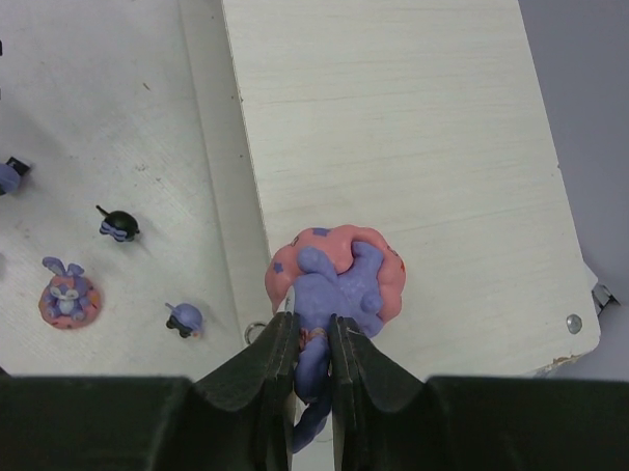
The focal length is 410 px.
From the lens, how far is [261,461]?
7.2cm

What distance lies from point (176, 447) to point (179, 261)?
1.663 ft

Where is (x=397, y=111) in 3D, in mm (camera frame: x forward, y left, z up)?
(233, -47, 71)

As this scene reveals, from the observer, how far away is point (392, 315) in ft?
0.56

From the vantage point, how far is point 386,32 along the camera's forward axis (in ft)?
0.78

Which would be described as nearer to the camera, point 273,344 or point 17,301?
point 273,344

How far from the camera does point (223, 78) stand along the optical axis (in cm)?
49.9

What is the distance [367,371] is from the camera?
0.253 feet

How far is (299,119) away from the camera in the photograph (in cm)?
21.6

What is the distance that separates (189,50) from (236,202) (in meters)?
0.20

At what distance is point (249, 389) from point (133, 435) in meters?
0.03

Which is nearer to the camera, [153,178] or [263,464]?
[263,464]

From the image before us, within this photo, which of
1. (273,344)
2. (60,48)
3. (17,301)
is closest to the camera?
(273,344)

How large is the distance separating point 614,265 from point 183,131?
71.3 centimetres

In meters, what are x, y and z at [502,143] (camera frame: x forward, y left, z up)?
(0.251, -0.117, 0.057)

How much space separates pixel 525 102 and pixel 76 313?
0.48 m

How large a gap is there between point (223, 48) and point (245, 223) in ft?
0.73

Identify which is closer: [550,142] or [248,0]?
[248,0]

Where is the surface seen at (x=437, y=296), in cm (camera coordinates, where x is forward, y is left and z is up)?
(22.7, -6.8, -3.4)

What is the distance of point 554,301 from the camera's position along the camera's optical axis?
248mm

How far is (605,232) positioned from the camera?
64.2 cm

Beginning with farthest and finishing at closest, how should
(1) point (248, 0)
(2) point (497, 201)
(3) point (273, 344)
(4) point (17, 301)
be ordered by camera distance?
1. (4) point (17, 301)
2. (2) point (497, 201)
3. (1) point (248, 0)
4. (3) point (273, 344)

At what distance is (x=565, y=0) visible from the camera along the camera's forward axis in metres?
0.46
